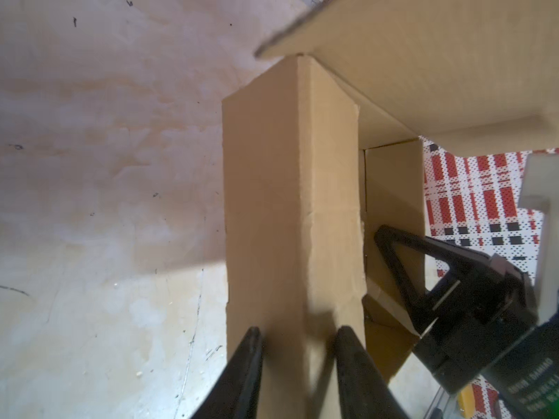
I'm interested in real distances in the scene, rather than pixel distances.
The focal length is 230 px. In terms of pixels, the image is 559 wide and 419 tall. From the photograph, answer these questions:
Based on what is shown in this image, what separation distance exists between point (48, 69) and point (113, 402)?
0.214 metres

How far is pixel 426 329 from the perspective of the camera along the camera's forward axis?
0.514 feet

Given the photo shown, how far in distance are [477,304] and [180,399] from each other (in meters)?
0.224

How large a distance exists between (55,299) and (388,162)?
0.825 ft

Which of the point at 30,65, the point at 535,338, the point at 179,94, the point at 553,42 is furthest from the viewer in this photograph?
the point at 179,94

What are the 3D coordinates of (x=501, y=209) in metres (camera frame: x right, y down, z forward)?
(0.542, 0.000, 0.530)

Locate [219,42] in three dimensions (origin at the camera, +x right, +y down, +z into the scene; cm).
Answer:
(-6.3, -16.9, 26.0)

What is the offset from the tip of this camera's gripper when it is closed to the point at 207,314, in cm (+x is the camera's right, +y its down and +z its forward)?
(-7.0, 3.7, 12.1)

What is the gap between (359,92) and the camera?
0.098 m

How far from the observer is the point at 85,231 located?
0.173 meters

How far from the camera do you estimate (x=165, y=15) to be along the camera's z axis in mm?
227

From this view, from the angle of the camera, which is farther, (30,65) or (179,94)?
(179,94)

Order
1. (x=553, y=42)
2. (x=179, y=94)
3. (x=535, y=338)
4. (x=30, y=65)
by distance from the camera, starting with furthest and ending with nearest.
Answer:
(x=179, y=94) → (x=30, y=65) → (x=535, y=338) → (x=553, y=42)

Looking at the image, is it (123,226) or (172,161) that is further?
(172,161)

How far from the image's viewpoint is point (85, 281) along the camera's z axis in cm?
17.0

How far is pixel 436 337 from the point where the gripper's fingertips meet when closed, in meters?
0.104

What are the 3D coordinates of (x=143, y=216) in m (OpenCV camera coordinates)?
(-0.105, 0.005, 0.195)

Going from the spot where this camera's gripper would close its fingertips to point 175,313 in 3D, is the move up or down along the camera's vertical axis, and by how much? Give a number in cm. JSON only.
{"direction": "down", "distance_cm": 2.8}

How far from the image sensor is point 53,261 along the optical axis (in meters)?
0.162

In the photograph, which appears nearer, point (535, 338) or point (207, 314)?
point (535, 338)

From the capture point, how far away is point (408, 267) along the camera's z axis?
18.8 centimetres

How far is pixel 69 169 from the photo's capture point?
0.172 m

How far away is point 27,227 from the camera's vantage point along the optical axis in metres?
0.157

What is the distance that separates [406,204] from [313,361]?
0.503 feet

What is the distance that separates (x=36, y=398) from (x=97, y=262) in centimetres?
7.4

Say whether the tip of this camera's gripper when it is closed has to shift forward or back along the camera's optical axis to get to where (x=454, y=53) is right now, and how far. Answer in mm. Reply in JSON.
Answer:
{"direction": "back", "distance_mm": 32}

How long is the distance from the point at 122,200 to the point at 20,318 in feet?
0.269
